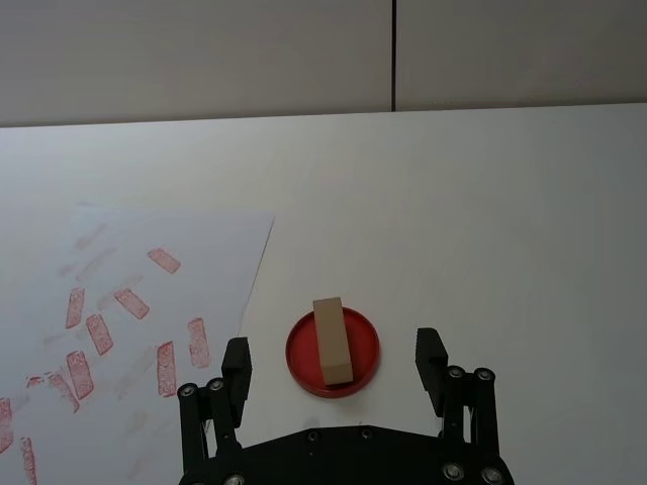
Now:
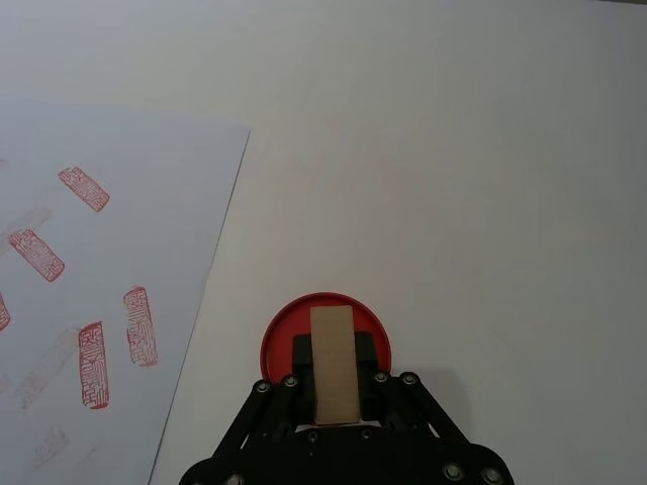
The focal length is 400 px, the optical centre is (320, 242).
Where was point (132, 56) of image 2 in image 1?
[197, 179]
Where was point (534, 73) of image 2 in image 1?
[477, 158]
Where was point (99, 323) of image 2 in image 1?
[171, 342]
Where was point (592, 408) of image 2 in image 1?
[540, 379]
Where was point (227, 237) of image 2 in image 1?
[259, 283]
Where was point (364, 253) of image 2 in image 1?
[356, 285]
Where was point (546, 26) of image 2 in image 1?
[484, 129]
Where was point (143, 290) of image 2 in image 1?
[201, 320]
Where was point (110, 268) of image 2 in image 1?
[179, 307]
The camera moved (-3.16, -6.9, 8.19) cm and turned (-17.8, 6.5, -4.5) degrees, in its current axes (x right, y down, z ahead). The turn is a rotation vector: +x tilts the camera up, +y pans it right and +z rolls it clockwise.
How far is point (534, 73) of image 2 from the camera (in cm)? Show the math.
Same point in image 1: (477, 158)
Lens distortion: small
Corrected for the turn = (477, 158) rotated by (17.8, -6.5, 4.5) degrees = (453, 34)
Shift in x = 453 − 534 = -81 px
Pixels from centre = 453 − 320 = 133 px
Depth = (focal length × move right − pixels from centre × move ahead) ÷ shift = (400 × (-3.16) − 133 × 8.19) ÷ (-81) = (-1264 − 1089.27) ÷ (-81) = -2353.27 ÷ (-81) = 29.1 cm
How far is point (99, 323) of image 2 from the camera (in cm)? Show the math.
Same point in image 1: (171, 342)
Lens distortion: small
Corrected for the turn = (171, 342) rotated by (17.8, -6.5, 4.5) degrees = (118, 203)
Shift in y = 203 − 323 = -120 px
Pixels from centre = 203 − 242 = -39 px
Depth = (focal length × move down − pixels from centre × move ahead) ÷ shift = (400 × (-6.9) − (-39) × 8.19) ÷ (-120) = (-2760 − (-319.41)) ÷ (-120) = -2440.59 ÷ (-120) = 20.3 cm
